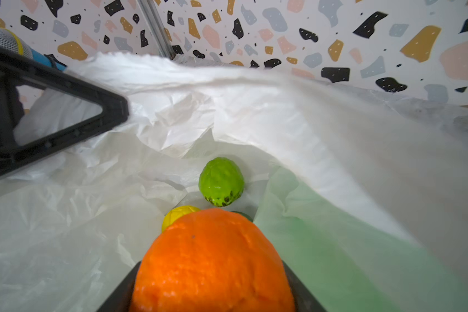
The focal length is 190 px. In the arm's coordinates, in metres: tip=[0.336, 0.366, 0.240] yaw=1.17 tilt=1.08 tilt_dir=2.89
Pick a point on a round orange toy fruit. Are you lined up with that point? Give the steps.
Round orange toy fruit: pixel (213, 270)
Spot straight below the gripper: (208, 270)
Gap right in the image ≈ 0.011 m
Gap up in the image ≈ -0.003 m
Image right, in the arm's axes = (cos(yaw), sin(yaw)) = (cos(1.17), sin(1.17)) = (0.390, 0.921)
Image up, in the arm's axes = (-sin(yaw), cos(yaw)) = (-0.921, 0.390)
Move = gap right × image right + gap up × image up = 0.011 × (0.390, 0.921) + (-0.003) × (-0.921, 0.390) = (0.007, 0.009) m
New position = tip + move = (0.336, 0.366) + (0.007, 0.009) = (0.343, 0.375) m
Distance to move = √(0.007² + 0.009²) = 0.011 m
Lined up (within 0.02 m)? 0.011 < 0.02, so yes
